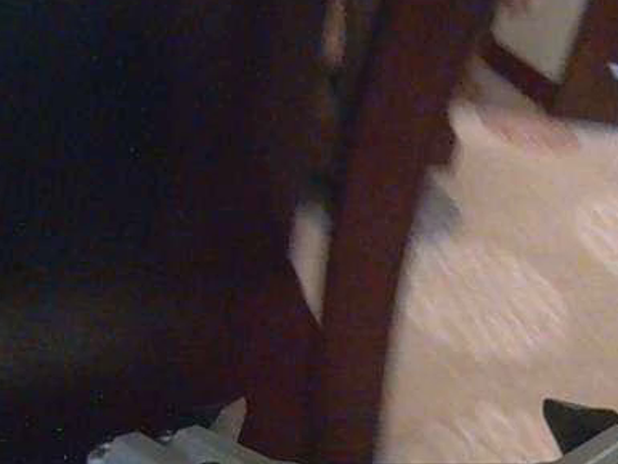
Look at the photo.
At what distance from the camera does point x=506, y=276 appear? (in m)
1.141 meters
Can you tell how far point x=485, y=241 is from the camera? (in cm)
122.8 centimeters
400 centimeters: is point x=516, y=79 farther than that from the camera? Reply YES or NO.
NO
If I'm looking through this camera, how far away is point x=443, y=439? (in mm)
804 millimeters
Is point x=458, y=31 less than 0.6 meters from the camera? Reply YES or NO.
YES
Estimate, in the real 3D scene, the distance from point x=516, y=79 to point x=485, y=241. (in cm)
102.2 centimeters
